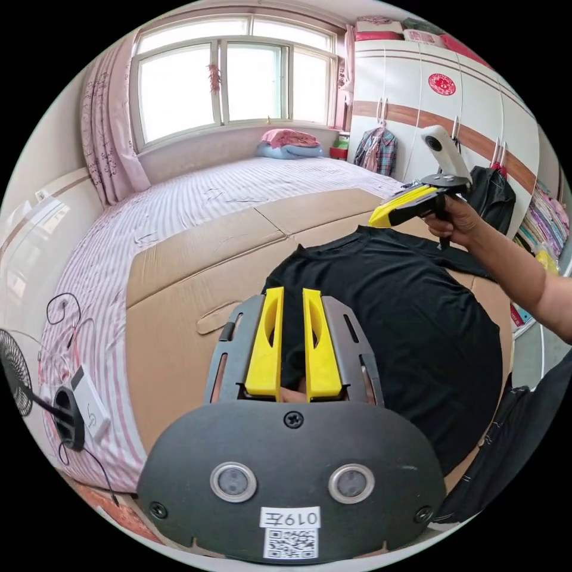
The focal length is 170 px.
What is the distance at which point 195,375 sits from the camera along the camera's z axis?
281 mm

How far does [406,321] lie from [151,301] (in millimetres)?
686

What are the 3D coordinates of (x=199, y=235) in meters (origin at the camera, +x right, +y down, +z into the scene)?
(-0.344, -0.213, 0.582)

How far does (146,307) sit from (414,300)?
751 millimetres

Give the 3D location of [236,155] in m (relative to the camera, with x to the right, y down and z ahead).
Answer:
(-0.705, -1.847, 1.807)

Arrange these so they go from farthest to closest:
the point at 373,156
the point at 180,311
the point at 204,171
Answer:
1. the point at 373,156
2. the point at 204,171
3. the point at 180,311

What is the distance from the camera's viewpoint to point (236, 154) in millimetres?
1796

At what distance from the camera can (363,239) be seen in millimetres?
552

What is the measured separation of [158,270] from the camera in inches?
18.56

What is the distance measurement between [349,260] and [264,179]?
3.586ft

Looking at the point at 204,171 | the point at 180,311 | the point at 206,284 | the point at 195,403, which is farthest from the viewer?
the point at 204,171

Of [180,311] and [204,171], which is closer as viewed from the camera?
[180,311]

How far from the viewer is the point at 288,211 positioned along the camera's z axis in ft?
2.244

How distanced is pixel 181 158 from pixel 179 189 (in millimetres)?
894

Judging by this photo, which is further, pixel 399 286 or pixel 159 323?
pixel 399 286

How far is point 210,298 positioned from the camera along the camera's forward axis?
402 millimetres

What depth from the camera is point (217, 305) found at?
0.389 m

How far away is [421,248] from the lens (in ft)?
1.758

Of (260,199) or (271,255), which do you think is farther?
(260,199)

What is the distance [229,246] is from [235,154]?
219.3 centimetres

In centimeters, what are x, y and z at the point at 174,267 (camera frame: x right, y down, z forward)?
(-37.0, -7.6, 47.6)

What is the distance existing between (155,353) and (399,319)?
0.583m

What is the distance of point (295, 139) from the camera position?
1614 millimetres
